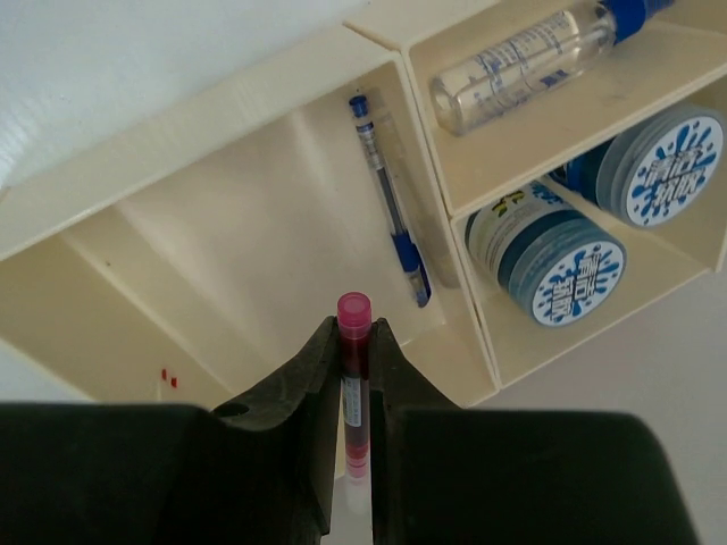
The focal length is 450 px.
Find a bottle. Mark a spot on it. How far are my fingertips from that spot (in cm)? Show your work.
Where the fingertips would meet: at (355, 326), depth ≈ 14.9 cm
Bottle: at (534, 57), depth ≈ 21.2 cm
Ahead = object depth - fingertip depth = 21.2 - 14.9 = 6.3 cm
Right of the fingertips ≈ 8.3 cm
Down from the fingertips ≈ -12.1 cm
Straight-line distance = √(ahead² + right² + down²) = √(6.3² + 8.3² + (-12.1)²) = 16.0 cm
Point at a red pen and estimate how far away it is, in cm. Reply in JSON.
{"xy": [353, 310], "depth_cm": 12.7}
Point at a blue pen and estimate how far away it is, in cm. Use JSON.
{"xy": [391, 211], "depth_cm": 25.5}
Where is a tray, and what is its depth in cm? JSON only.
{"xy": [227, 119], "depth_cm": 15.2}
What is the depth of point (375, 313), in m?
0.306
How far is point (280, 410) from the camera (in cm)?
7.4
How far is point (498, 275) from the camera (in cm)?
26.1
